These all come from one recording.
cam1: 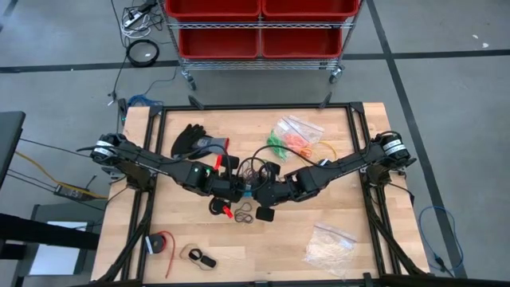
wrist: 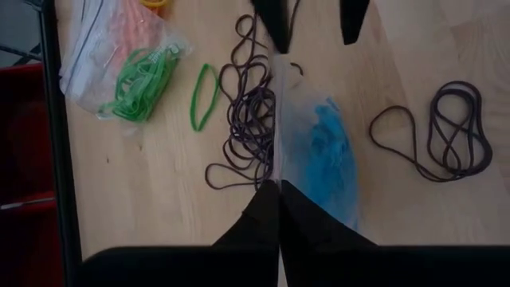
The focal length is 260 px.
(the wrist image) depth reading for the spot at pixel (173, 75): 32 cm
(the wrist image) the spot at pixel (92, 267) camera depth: 4 cm
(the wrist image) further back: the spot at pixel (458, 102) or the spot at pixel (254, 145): the spot at pixel (254, 145)
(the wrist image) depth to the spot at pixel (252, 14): 28 cm
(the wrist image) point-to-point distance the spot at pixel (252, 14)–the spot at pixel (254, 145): 14 cm
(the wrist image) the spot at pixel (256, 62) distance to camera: 27 cm
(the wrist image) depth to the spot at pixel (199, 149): 30 cm
